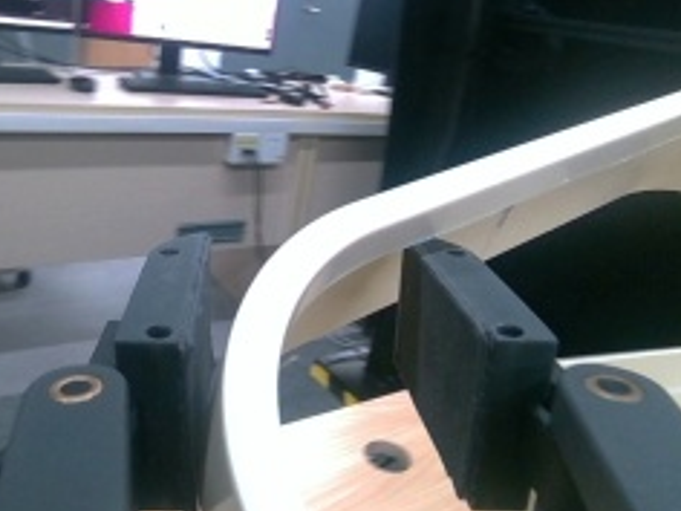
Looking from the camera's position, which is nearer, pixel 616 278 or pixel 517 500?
pixel 517 500

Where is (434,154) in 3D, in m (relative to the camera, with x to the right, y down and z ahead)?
(0.224, -0.251, 1.606)

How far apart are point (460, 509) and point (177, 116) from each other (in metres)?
1.155

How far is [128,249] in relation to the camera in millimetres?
1573

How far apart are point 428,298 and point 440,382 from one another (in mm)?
12

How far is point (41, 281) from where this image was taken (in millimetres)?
1975

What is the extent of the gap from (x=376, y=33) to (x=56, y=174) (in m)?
1.285

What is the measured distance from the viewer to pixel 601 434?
6.7cm

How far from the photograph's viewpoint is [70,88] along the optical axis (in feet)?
4.882

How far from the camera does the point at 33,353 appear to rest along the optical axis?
1624 millimetres

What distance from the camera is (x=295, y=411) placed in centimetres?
168.9

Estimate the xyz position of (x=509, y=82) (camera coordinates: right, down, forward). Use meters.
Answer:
(0.399, -0.419, 1.589)

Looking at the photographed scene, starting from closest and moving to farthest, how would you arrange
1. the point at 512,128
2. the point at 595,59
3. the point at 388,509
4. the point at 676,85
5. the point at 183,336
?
the point at 183,336
the point at 388,509
the point at 676,85
the point at 595,59
the point at 512,128

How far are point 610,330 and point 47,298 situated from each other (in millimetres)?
1571

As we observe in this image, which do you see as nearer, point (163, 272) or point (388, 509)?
point (163, 272)

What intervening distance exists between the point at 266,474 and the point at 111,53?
6.933 feet

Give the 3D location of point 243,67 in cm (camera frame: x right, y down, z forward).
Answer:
(-32.2, -62.0, 204.2)

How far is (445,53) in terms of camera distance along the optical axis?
5.003 feet

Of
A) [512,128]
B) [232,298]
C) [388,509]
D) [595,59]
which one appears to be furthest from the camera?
[232,298]

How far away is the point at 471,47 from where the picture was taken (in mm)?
1494

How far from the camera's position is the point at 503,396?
7.9cm

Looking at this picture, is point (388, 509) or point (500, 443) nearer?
point (500, 443)

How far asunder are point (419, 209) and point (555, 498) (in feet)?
0.148
